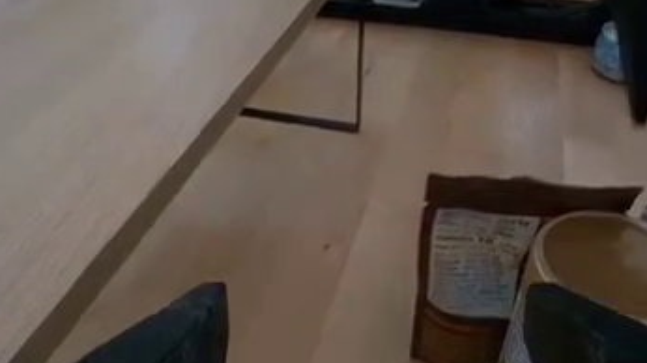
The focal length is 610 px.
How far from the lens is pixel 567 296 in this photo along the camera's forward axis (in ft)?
0.319

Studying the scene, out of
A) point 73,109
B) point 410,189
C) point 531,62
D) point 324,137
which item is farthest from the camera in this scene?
point 531,62

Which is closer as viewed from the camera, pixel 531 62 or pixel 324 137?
pixel 324 137

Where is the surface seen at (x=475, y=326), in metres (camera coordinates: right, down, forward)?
(0.070, 0.067, 0.277)

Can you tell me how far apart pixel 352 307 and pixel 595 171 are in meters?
0.225

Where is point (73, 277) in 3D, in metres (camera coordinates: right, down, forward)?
(-0.065, 0.025, 0.157)

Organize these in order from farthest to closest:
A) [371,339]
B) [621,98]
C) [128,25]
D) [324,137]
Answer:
[621,98], [324,137], [371,339], [128,25]

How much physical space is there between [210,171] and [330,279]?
140 mm

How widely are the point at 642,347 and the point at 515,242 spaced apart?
0.174 metres

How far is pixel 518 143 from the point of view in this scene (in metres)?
0.475

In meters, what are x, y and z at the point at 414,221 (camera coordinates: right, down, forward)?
(0.060, 0.027, 0.400)

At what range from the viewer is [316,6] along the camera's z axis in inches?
12.75

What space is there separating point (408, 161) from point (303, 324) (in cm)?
17.3

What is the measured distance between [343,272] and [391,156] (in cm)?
12.8

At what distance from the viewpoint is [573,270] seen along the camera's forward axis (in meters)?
0.212

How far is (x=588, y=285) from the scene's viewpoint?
0.206m

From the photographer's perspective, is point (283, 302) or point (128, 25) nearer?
point (128, 25)

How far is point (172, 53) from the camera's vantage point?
265 millimetres

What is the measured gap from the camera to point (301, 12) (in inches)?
11.87

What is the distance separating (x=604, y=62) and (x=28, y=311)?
540 mm

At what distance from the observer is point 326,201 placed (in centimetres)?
41.9

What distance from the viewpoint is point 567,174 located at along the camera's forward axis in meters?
0.443

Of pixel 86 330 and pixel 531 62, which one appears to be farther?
pixel 531 62
